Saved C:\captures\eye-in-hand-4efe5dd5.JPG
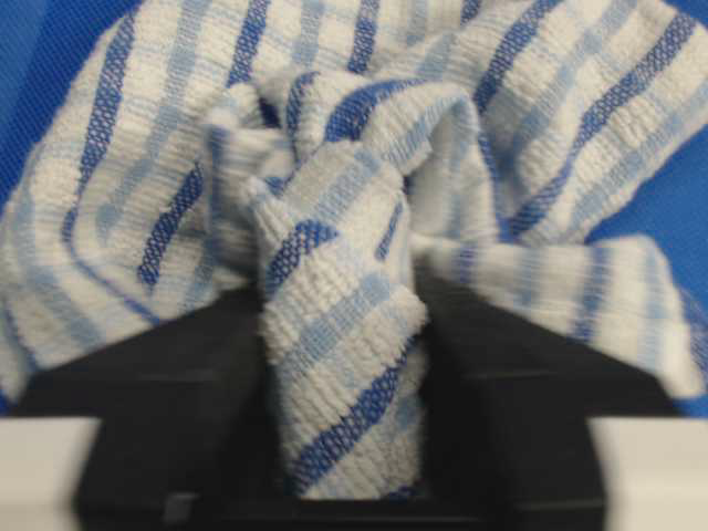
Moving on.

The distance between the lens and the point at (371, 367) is 11 cm.
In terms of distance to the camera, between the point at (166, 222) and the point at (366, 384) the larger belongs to the point at (166, 222).
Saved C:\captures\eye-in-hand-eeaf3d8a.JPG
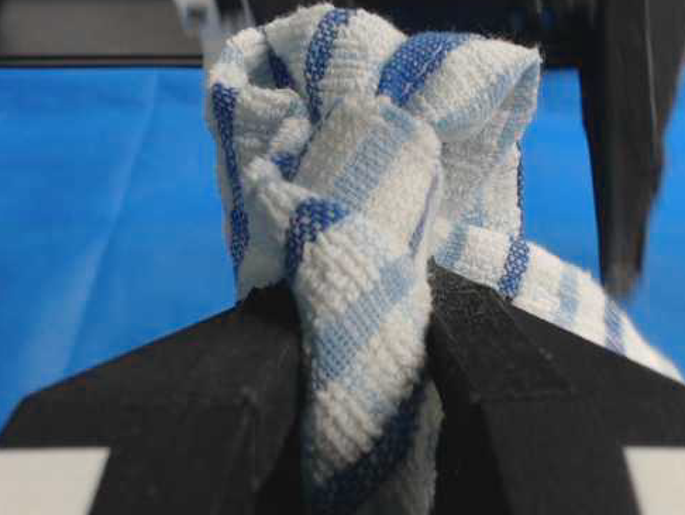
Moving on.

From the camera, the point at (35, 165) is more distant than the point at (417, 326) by 50 cm.
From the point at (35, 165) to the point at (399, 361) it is 55 cm.
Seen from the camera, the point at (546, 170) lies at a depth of 59 cm.
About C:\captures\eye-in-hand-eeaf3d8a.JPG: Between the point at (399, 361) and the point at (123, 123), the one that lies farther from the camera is the point at (123, 123).
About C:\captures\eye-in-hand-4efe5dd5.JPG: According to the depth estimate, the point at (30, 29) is 16 cm from the camera.
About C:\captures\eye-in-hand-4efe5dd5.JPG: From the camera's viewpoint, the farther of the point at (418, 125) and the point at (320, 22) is the point at (320, 22).
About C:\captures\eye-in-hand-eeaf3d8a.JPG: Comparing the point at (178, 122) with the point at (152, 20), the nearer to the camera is the point at (178, 122).
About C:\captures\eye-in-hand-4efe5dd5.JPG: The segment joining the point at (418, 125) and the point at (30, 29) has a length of 10 cm.
